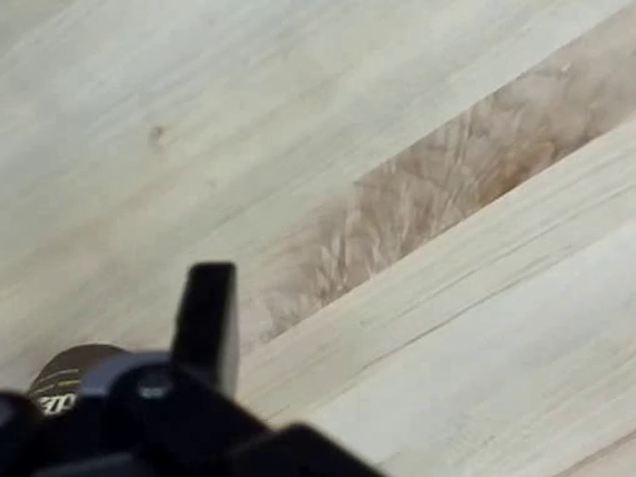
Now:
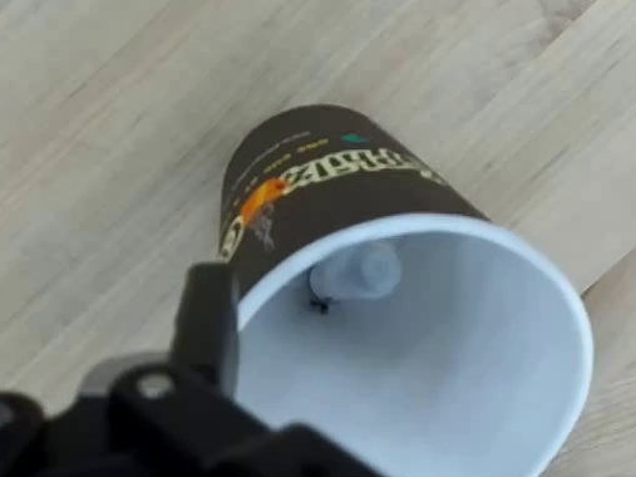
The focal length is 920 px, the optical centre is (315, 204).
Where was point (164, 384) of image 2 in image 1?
on the gripper
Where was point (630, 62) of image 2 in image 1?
[334, 359]
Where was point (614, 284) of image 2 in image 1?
out of view
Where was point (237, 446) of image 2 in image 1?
on the gripper
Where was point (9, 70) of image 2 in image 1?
out of view
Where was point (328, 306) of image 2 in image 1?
out of view
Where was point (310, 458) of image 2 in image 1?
on the gripper
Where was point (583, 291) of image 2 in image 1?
out of view
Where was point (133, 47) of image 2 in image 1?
out of view
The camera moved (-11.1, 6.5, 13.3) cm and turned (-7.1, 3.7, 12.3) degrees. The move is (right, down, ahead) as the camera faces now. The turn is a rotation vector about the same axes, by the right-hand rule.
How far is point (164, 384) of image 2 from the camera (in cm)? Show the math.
Same point in image 1: it moves with the camera, so can't triangulate
Estimated depth ≈ 11.5 cm
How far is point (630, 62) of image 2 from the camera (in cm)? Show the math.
Same point in image 1: (334, 359)
Lens distortion: small
Corrected for the turn = (334, 359) rotated by (7.1, -3.7, -12.3) degrees = (295, 243)
Shift in x = 295 - 630 = -335 px
Pixels from centre = 295 - 315 = -20 px
Depth = (focal length × move right - pixels from centre × move ahead) / shift = (920 × (-11.1) - (-20) × 13.3) / (-335) = (-10212 - (-266)) / (-335) = -9946 / (-335) = 29.7 cm
